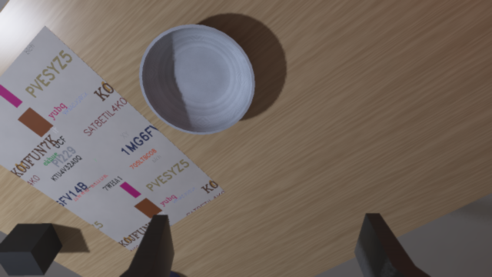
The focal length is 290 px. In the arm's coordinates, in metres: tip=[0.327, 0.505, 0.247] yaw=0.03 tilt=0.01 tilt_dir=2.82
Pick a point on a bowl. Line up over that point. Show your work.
Bowl: at (197, 79)
Where the gripper would land: (250, 53)
Offset right in the image: about -0.062 m
Offset up in the image: about -0.029 m
Image right, in the arm's axes = (cos(yaw), sin(yaw)) = (cos(0.03), sin(0.03)) = (1.000, 0.030)
Image up, in the arm's axes = (-sin(yaw), cos(yaw)) = (-0.030, 1.000)
Move = offset right * image right + offset up * image up = -0.062 * (1.000, 0.030) + (-0.029) * (-0.030, 1.000) = (-0.061, -0.031) m
Target = tip + move = (0.327, 0.505) + (-0.061, -0.031) = (0.266, 0.474) m
Distance to move = sqrt((-0.061)^2 + (-0.031)^2) = 0.068 m
Lined up to begin with (within 0.02 m)? 0.068 >= 0.02, so no
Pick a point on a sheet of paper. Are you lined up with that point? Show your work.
Sheet of paper: at (91, 145)
Where the gripper would land: (250, 53)
Offset right in the image: about -0.210 m
Offset up in the image: about -0.123 m
Image right, in the arm's axes = (cos(yaw), sin(yaw)) = (cos(0.03), sin(0.03)) = (1.000, 0.030)
Image up, in the arm's axes = (-sin(yaw), cos(yaw)) = (-0.030, 1.000)
Move = offset right * image right + offset up * image up = -0.210 * (1.000, 0.030) + (-0.123) * (-0.030, 1.000) = (-0.206, -0.129) m
Target = tip + move = (0.327, 0.505) + (-0.206, -0.129) = (0.121, 0.376) m
Distance to move = sqrt((-0.206)^2 + (-0.129)^2) = 0.243 m
Lined up (within 0.02 m)? 0.243 >= 0.02, so no
